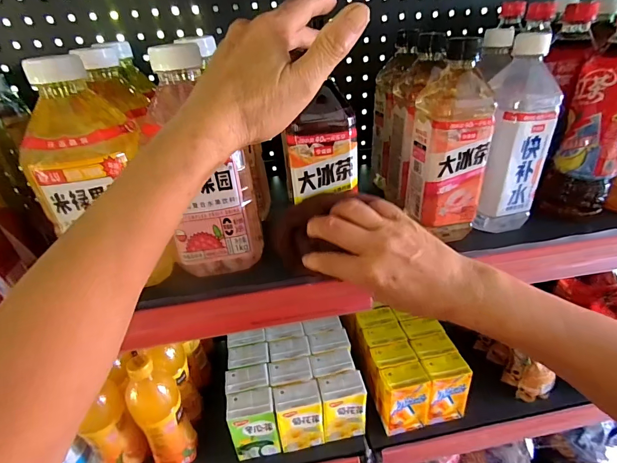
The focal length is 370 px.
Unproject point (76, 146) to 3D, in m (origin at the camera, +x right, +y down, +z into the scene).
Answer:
(-0.183, -0.067, 0.294)

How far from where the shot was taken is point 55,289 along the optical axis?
195 mm

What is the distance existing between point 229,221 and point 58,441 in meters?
0.202

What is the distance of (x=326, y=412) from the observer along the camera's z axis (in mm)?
531

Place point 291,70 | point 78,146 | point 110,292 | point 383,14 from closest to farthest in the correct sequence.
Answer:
point 110,292, point 291,70, point 78,146, point 383,14

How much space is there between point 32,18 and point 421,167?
38.0 centimetres

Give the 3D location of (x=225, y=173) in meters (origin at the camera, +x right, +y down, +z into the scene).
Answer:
(-0.072, -0.051, 0.323)

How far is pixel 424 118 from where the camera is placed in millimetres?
358

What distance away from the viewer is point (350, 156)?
33.4 cm

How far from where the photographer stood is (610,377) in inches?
10.69

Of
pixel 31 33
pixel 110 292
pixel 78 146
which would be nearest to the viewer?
pixel 110 292

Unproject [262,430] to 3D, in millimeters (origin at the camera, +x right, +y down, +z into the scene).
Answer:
(-66, 288, 534)

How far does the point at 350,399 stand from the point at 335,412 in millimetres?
35

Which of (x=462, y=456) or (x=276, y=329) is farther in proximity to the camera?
(x=462, y=456)

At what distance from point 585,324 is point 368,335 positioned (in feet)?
1.234

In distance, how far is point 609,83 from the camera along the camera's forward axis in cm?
35.5

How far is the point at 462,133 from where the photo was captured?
34.2cm

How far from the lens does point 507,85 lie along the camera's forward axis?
1.166 feet

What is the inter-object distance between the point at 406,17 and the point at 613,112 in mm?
291

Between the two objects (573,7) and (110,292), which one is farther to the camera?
(573,7)

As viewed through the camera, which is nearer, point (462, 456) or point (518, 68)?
point (518, 68)

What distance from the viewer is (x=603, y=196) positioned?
1.373ft

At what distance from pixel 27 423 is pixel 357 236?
230 millimetres
